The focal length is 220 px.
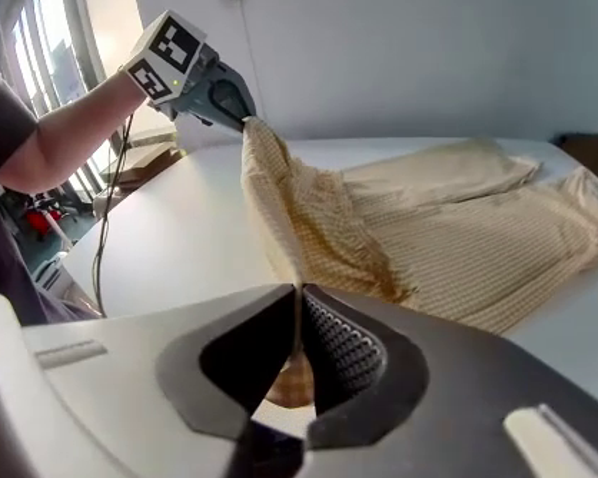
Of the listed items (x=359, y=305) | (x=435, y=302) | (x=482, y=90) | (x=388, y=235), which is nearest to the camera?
(x=359, y=305)

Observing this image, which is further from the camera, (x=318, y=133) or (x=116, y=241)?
(x=318, y=133)

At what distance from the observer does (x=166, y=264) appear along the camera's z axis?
327 millimetres

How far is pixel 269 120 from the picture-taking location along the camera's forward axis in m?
0.625

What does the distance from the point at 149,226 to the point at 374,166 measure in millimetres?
499

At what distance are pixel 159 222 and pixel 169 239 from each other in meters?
0.084

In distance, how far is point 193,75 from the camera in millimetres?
201

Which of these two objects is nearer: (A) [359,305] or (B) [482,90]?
(A) [359,305]

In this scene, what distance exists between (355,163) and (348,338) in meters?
0.431

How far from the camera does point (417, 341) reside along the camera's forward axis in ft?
0.215

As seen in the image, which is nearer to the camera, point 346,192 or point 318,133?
point 346,192

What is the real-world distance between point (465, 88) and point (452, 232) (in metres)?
0.500

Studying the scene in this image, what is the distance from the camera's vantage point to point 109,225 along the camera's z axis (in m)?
0.462

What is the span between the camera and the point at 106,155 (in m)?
1.305

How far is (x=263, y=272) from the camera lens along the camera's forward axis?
0.283 metres

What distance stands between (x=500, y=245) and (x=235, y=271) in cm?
34.9

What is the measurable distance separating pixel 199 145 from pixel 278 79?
414mm

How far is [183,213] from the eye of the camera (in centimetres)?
42.7

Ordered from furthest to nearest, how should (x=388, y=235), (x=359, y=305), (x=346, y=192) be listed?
(x=346, y=192)
(x=388, y=235)
(x=359, y=305)

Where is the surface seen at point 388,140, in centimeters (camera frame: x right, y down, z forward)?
(24.2, -25.2, 50.7)

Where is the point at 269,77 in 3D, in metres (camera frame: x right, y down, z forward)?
(-0.091, -0.470, 0.521)

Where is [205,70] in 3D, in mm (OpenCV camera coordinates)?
(-126, -210, 211)

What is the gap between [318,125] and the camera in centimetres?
60.0
